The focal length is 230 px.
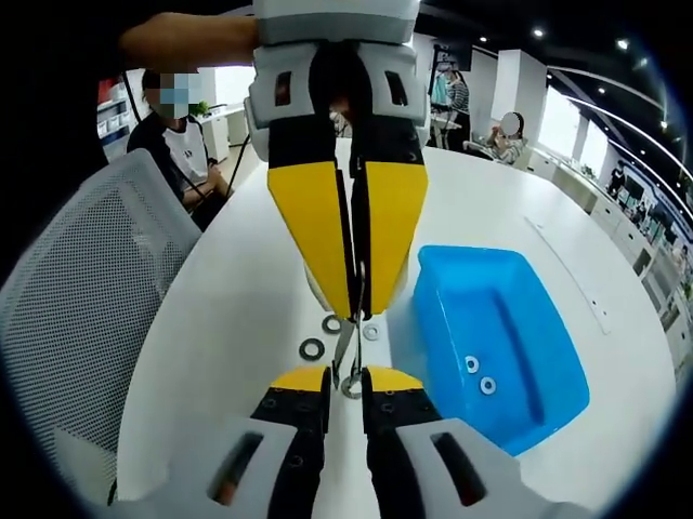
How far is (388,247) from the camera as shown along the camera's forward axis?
0.213 ft

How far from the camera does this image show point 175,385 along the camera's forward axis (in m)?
0.125

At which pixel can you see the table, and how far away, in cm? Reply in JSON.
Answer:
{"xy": [250, 314], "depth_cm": 18.6}

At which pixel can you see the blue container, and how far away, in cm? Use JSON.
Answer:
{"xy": [520, 314], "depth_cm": 17.4}

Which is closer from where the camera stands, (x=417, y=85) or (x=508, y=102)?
(x=417, y=85)

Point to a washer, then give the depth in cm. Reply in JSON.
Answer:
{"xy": [349, 384], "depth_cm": 14.4}

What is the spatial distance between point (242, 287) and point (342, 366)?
123 millimetres

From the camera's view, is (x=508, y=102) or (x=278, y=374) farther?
(x=508, y=102)

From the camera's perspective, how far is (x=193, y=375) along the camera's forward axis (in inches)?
5.33

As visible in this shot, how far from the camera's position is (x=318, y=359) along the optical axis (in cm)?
16.1

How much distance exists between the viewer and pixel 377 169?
0.214 ft

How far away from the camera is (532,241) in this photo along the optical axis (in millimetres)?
301

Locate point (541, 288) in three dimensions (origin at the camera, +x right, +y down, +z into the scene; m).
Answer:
(0.175, 0.022, 0.151)

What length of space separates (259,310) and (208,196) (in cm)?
77.4

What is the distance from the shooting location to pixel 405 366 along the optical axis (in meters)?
0.159

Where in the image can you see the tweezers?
[345,338]

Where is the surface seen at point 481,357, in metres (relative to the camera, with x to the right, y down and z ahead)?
(0.113, 0.079, 0.158)

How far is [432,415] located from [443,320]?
0.083 m

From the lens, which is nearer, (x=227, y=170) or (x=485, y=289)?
(x=485, y=289)

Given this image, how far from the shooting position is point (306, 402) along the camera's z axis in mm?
71

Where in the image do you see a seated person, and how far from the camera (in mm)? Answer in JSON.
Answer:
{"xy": [179, 146], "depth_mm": 525}

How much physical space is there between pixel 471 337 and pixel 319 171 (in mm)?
185
